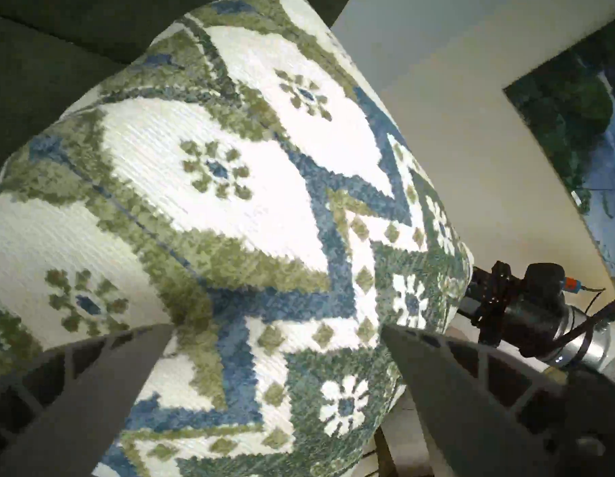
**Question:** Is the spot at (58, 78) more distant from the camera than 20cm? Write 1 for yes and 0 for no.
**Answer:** 1

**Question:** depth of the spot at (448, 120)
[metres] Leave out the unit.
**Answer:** 1.479

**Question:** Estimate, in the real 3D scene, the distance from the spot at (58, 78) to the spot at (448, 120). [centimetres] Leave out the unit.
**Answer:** 151.0

